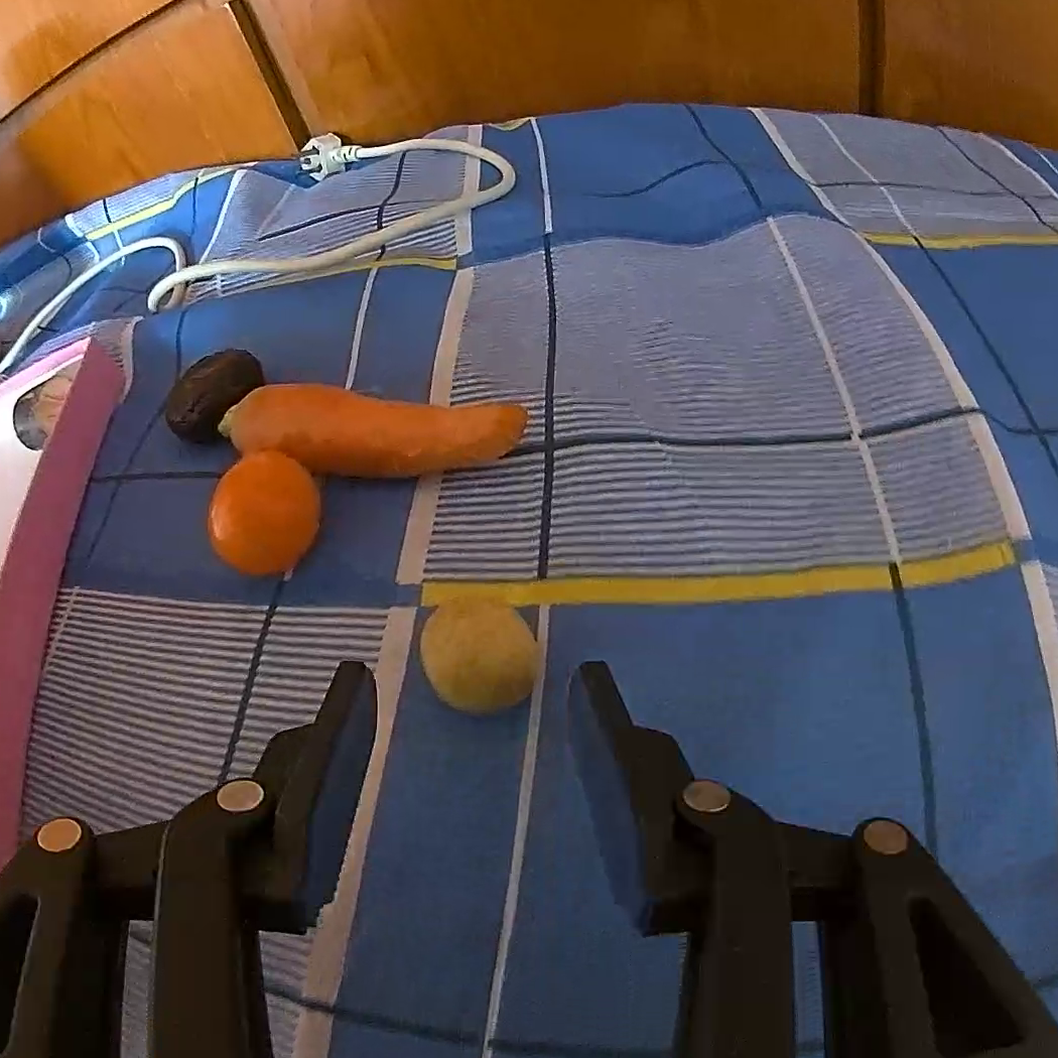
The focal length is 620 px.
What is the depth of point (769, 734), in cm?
12.0
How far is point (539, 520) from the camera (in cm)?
16.9
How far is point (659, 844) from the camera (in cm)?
6.9
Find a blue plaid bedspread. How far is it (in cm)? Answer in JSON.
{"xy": [901, 466], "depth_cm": 14.5}
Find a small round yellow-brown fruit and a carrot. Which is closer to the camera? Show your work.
Small round yellow-brown fruit: at (482, 656), depth ≈ 13.0 cm
Carrot: at (331, 429), depth ≈ 18.3 cm
Compare the depths: 13.0 < 18.3
Closer: small round yellow-brown fruit
